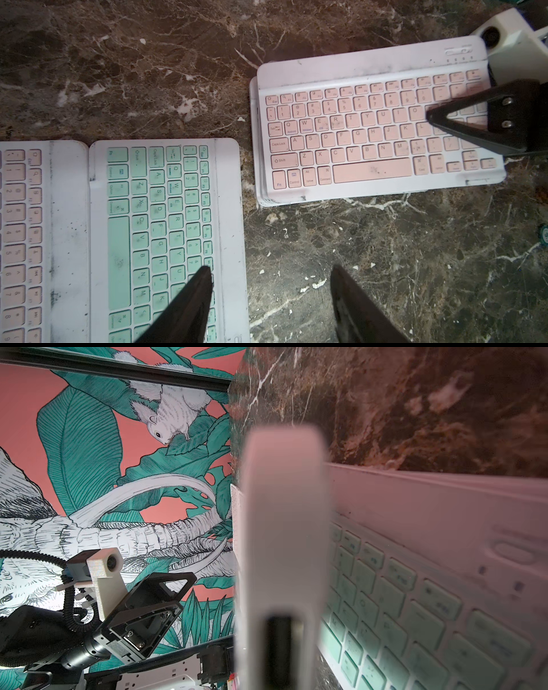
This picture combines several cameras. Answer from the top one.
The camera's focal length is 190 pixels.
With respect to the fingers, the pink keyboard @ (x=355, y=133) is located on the right.
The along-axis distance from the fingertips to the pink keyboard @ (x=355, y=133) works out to 14.4 centimetres.
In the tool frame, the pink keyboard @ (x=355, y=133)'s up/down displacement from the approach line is 2.2 centimetres up.
